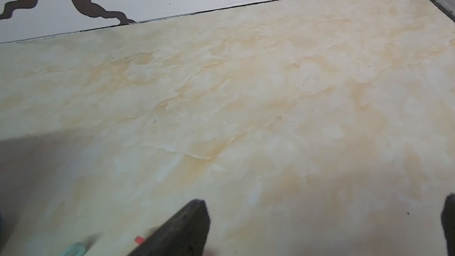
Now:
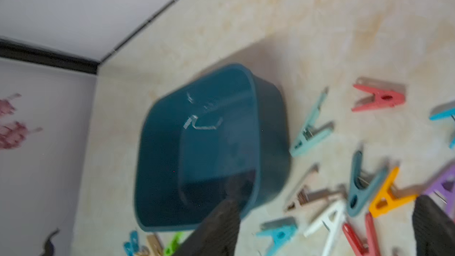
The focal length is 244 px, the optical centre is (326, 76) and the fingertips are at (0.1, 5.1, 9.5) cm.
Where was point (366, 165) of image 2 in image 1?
out of view
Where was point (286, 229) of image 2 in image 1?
out of view
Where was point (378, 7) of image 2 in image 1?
[226, 133]
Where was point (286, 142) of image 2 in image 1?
out of view
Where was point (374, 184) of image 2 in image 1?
out of view
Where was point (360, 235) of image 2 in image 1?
out of view
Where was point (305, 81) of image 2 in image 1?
[67, 217]
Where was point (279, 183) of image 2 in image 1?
out of view
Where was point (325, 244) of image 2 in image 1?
out of view
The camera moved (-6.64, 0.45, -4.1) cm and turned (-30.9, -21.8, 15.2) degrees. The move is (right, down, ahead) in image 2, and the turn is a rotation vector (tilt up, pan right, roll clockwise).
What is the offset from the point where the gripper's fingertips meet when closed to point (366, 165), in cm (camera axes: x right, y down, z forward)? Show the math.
Match in image 1: out of view, so can't triangulate
Estimated depth ≈ 26.1 cm
Right of the camera ≈ 4.2 cm
Down from the camera ≈ 8.9 cm
Offset = (right, down, depth) - fingertips = (4.2, 8.9, 26.1) - (0.1, 5.1, 9.5) = (4.1, 3.8, 16.6) cm
Would closing now pinch that exact spot? no
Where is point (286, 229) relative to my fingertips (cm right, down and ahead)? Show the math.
Match in image 1: out of view, so can't triangulate
Estimated depth ≈ 27.8 cm
Right of the camera ≈ -4.6 cm
Down from the camera ≈ 16.3 cm
Offset = (right, down, depth) - fingertips = (-4.6, 16.3, 27.8) - (0.1, 5.1, 9.5) = (-4.7, 11.2, 18.3) cm
Would closing now pinch that exact spot? no
